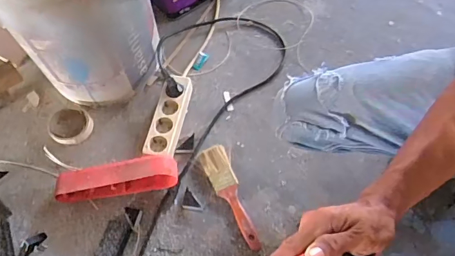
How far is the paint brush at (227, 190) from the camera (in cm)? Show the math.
Edge pixels: (212, 145), (254, 250)
Physical size parallel to the image plane ≈ 22.1 cm
Apparent size = √((254 − 212)² + (250 − 145)²) = 113 px
Focal length ≈ 420 px
Depth = focal length × physical size / apparent size = 420 × 22.1 / 113 = 82.1 cm
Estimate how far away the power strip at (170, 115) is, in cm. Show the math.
Edge pixels: (182, 76), (156, 154)
Physical size parallel to the image plane ≈ 17.8 cm
Apparent size = √((182 − 156)² + (154 − 76)²) = 82 px
Depth = focal length × physical size / apparent size = 420 × 17.8 / 82 = 91.2 cm
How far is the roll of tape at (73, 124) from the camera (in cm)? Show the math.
Edge pixels: (46, 126), (94, 126)
Physical size parallel to the image plane ≈ 10.3 cm
Apparent size = 94 − 46 = 48 px
Depth = focal length × physical size / apparent size = 420 × 10.3 / 48 = 90.1 cm
